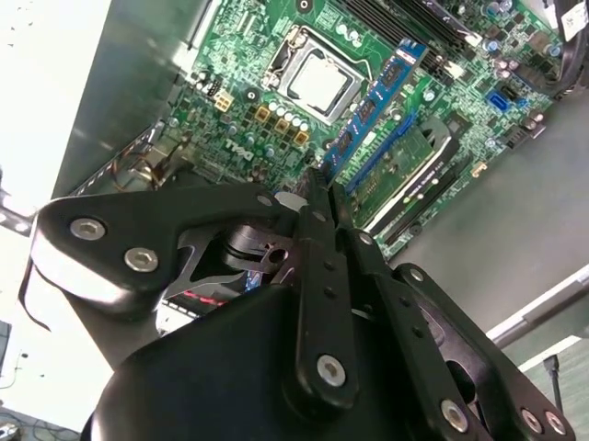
4 inches — is the spot at 587,300 closer than that to the camera? -> No
1 inch — is the spot at 274,386 closer than that to the camera? -> No
1 inch — is the spot at 48,215 closer than that to the camera? -> No
20 inches — is the spot at 254,52 closer than that to the camera? -> Yes
9 inches — is the spot at 364,255 closer than that to the camera? -> Yes
3.5 inches — is the spot at 236,189 closer than that to the camera? -> No
Depth to the spot at 34,265, please. Round it. -> 3 inches
